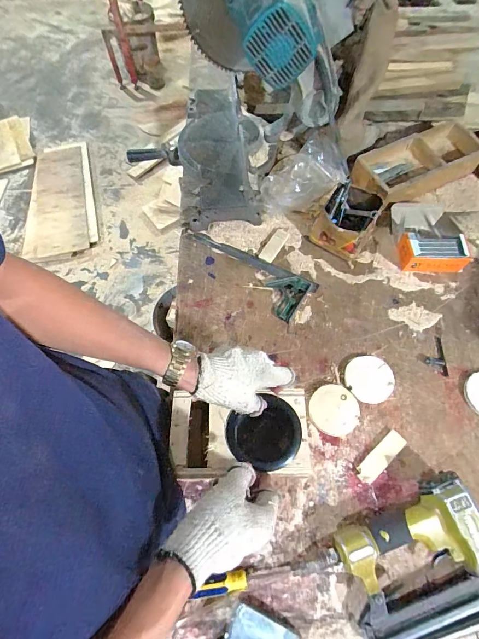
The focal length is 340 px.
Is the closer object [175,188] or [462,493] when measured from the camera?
[462,493]

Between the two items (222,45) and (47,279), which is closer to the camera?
(47,279)

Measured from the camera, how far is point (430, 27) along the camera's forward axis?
871 mm

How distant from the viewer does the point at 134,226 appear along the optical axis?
5.507ft

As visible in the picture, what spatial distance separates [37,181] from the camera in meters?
1.802

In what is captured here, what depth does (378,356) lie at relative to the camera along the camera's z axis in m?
0.606

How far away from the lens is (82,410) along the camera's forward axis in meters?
0.297

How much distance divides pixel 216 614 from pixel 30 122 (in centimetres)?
251.5

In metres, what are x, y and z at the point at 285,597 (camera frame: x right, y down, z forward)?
(0.062, 0.378, 0.460)

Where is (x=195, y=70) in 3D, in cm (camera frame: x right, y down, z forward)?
(-13.4, -75.5, 102.6)

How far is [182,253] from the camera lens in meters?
0.728

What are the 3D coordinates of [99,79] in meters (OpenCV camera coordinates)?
(-0.927, -1.590, 2.239)

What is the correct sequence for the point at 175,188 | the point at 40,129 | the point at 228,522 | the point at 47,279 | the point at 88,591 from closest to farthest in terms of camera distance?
the point at 88,591
the point at 228,522
the point at 47,279
the point at 175,188
the point at 40,129

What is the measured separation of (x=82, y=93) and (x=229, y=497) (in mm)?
2539

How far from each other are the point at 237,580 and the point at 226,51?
872 mm

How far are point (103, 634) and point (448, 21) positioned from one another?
134.8 cm

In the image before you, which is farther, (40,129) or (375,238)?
(40,129)

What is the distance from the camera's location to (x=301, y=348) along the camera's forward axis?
620 millimetres

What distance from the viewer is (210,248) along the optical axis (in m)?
0.730

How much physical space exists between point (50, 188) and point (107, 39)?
117.7 centimetres

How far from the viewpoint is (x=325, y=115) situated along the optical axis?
659mm

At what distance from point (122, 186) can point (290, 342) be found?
1.569 meters

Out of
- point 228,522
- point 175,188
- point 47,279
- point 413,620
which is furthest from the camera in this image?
point 175,188
